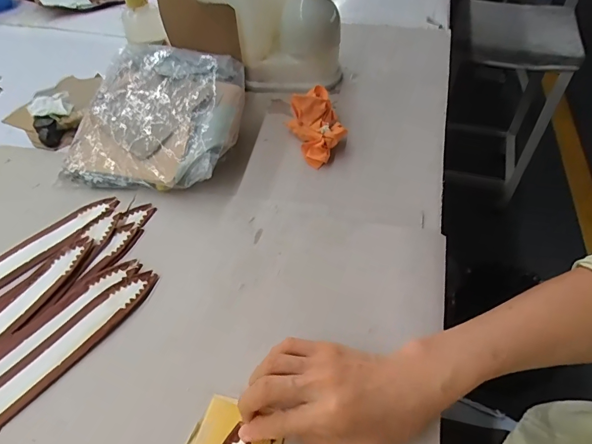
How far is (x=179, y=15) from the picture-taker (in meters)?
0.565

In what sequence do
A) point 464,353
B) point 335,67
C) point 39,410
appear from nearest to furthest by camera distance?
point 464,353 → point 39,410 → point 335,67

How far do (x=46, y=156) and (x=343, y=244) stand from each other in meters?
0.427

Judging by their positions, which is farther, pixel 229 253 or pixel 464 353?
pixel 229 253

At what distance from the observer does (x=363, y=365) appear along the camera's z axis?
11.55 inches

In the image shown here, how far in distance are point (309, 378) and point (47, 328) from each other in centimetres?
25.8

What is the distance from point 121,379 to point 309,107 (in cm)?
35.9

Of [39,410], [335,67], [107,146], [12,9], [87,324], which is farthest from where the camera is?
[12,9]

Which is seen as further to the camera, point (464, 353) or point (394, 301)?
point (394, 301)

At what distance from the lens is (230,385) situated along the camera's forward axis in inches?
13.07

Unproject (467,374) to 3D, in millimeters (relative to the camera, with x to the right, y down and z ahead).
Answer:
(127, 114, 292)

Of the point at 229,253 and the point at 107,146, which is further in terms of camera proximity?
the point at 107,146

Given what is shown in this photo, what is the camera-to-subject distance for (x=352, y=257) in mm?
400

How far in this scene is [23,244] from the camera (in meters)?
0.445

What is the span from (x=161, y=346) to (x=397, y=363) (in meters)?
0.206

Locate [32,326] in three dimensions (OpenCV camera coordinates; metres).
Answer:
(-0.248, 0.099, 0.372)

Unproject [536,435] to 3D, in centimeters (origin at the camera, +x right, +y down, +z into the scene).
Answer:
(24.9, 22.1, 40.5)

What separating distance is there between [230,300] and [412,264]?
7.13 inches

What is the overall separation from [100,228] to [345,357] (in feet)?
0.996

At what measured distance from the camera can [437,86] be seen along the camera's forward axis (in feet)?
1.849

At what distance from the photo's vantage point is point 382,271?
38.7cm

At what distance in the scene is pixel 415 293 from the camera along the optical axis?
366 mm

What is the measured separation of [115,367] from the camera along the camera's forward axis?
1.135 feet
